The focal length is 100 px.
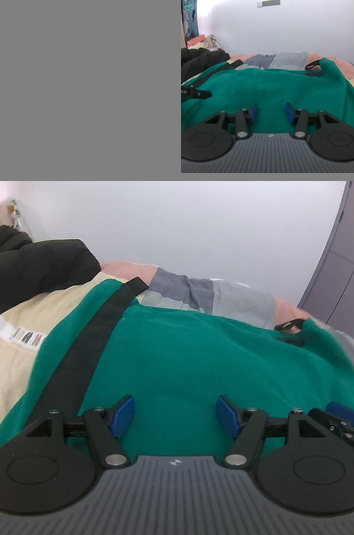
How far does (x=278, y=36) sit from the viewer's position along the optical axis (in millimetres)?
1404

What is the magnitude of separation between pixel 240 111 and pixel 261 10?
1.64 meters

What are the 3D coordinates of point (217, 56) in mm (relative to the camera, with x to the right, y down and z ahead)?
(-317, -183, 556)

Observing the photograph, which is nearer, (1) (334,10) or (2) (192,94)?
(2) (192,94)

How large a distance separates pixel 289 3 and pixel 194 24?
1928mm

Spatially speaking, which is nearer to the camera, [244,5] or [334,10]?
[334,10]

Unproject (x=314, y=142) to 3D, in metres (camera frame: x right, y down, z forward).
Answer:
(0.027, 0.033, 0.048)

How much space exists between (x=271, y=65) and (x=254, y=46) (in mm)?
1329

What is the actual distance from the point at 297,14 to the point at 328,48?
70.5 centimetres

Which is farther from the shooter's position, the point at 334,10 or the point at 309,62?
the point at 334,10

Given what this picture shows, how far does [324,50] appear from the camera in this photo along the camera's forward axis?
1310 millimetres

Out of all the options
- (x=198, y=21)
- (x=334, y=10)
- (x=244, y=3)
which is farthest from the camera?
(x=198, y=21)

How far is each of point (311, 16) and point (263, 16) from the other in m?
0.72

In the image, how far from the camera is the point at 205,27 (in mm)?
1578

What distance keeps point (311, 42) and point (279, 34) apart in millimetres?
506

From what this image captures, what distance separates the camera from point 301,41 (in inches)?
53.32

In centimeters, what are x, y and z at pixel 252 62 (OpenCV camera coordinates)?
(-7.6, -11.8, 48.3)

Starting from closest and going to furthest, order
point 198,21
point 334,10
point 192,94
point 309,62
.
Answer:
point 192,94
point 309,62
point 334,10
point 198,21

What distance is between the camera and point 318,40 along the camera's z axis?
1.26m

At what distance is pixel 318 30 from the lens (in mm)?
1176

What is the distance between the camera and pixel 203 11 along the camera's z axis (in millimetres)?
1363

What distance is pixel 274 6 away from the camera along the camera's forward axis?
1142 mm

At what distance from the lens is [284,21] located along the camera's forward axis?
124.2cm
